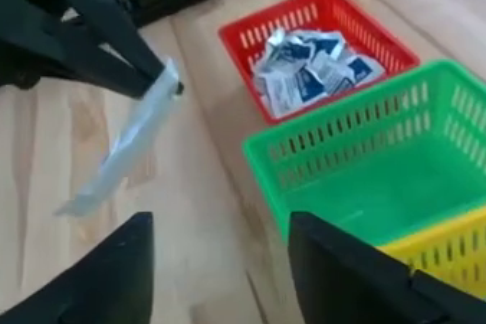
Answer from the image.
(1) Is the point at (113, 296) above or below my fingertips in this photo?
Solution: below
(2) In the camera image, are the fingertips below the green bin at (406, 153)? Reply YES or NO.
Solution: YES
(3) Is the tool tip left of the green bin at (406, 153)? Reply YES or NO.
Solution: YES
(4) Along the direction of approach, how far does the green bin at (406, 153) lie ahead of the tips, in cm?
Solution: 22.1
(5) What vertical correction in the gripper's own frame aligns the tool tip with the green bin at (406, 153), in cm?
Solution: 6.0 down
